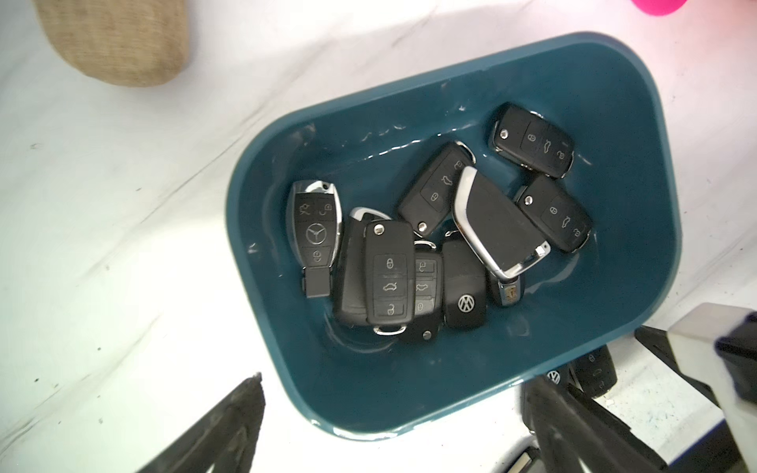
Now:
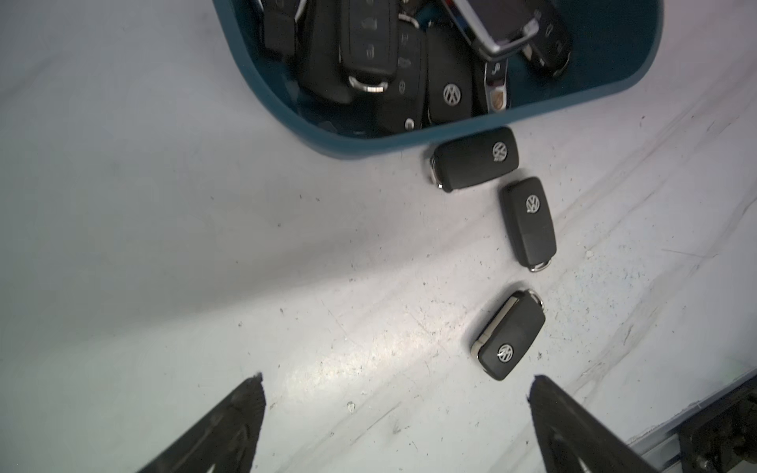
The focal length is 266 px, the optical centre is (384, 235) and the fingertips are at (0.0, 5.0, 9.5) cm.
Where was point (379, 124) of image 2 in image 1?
[401, 338]
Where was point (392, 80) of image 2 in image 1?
[410, 320]
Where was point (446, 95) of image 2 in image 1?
[461, 304]
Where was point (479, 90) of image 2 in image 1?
[493, 286]
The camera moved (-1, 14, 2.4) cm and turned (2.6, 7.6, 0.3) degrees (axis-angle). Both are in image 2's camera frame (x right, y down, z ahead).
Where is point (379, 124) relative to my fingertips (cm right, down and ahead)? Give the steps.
In image 1: (401, 338)
Lens distortion: small
Corrected for the turn = (401, 338) rotated by (-2.6, -7.6, -0.3) degrees = (366, 352)
Shift in y = 352 - 124 = 228 px
Pixels from centre = 352 - 235 = 117 px
Depth = (focal length * move down - pixels from centre * move ahead) / shift = (266 * 14 - 117 * 2.4) / 228 = (3724 - 280.8) / 228 = 3443.2 / 228 = 15.1 cm
Right of the camera ~ -0.3 cm
Down from the camera ~ -5.9 cm
Offset = (right, down, depth) - fingertips = (-0.3, -5.9, 15.1) - (0.0, 5.0, 9.5) = (-0.3, -10.9, 5.6) cm
Between the fingers? no
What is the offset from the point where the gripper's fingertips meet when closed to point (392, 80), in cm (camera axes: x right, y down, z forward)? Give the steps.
In image 1: (410, 320)
Lens distortion: small
Corrected for the turn = (410, 320) rotated by (-2.6, -7.6, -0.3) degrees = (375, 333)
Shift in y = 333 - 80 = 253 px
Pixels from centre = 333 - 235 = 98 px
Depth = (focal length * move down - pixels from centre * move ahead) / shift = (266 * 14 - 98 * 2.4) / 253 = (3724 - 235.2) / 253 = 3488.8 / 253 = 13.8 cm
Right of the camera ~ 0.4 cm
Down from the camera ~ -7.6 cm
Offset = (right, down, depth) - fingertips = (0.4, -7.6, 13.8) - (0.0, 5.0, 9.5) = (0.4, -12.6, 4.3) cm
Between the fingers? no
